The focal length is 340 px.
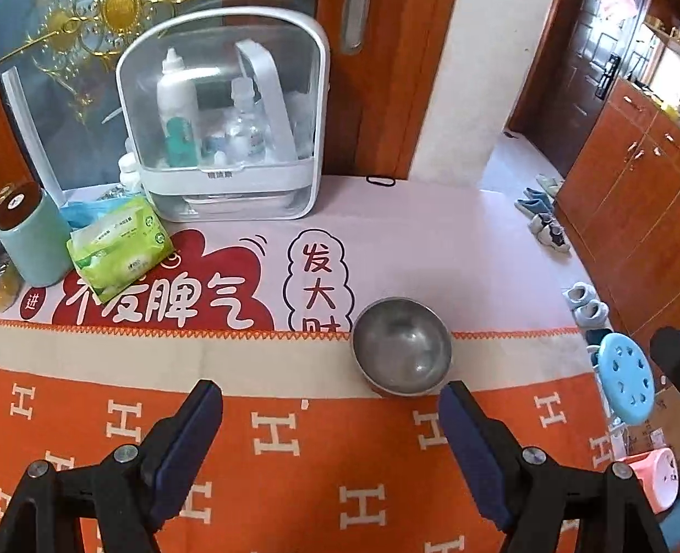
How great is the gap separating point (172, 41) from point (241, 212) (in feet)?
0.874

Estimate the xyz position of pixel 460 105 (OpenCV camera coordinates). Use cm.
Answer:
(20.3, -28.8, 49.2)

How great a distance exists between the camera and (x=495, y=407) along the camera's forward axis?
14.00 inches

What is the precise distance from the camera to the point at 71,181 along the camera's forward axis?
488 millimetres

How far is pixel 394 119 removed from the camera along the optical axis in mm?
512

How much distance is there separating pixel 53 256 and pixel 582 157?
7.657 ft

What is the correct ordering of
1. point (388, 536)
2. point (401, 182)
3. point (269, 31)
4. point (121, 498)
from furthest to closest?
point (401, 182)
point (269, 31)
point (388, 536)
point (121, 498)

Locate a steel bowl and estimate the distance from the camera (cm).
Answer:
(402, 347), 35.7 cm

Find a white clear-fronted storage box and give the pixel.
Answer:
(225, 117)

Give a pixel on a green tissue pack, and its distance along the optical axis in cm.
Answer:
[120, 247], 36.8 cm

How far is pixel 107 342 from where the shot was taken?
0.343 meters

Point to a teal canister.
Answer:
[31,236]

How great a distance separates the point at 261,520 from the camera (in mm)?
257

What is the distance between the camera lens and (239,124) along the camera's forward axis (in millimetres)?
386

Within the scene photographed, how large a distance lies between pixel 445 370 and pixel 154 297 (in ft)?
1.189

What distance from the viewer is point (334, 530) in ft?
0.850

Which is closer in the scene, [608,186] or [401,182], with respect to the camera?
[401,182]

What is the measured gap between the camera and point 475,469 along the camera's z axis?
0.079 metres

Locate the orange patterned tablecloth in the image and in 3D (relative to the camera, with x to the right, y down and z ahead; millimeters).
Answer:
(307, 481), at (-30, 200, 288)

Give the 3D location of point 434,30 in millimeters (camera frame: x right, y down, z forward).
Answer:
(141, -360, 385)

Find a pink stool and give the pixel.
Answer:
[657, 481]

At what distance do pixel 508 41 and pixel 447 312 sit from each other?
44.0cm

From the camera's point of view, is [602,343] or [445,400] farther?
[602,343]
